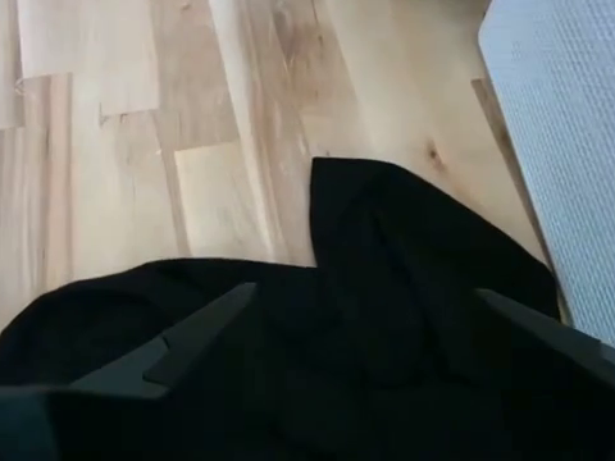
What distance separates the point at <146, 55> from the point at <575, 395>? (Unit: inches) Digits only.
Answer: 12.7
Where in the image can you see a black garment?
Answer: <404, 256>
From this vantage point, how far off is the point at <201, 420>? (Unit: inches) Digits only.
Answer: 2.8
